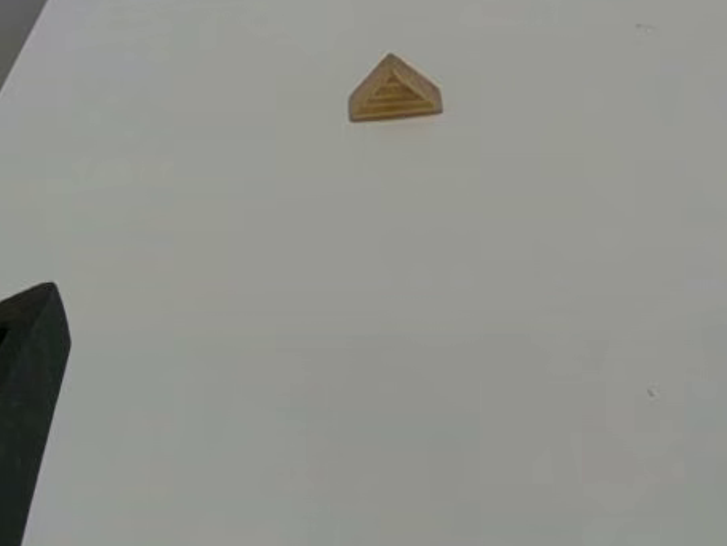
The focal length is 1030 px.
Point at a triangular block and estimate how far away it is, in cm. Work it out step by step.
Location: (396, 93)
Edge pixels: (355, 90), (431, 82)
Size in the image = √((431 − 355)² + (90 − 82)²) = 76 px
Physical size ≈ 3.9 cm
Depth = focal length × physical size / size in the image = 1030 × 3.9 / 76 = 52.9 cm
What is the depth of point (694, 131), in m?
0.500
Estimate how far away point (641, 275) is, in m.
0.429
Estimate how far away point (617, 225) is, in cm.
45.2
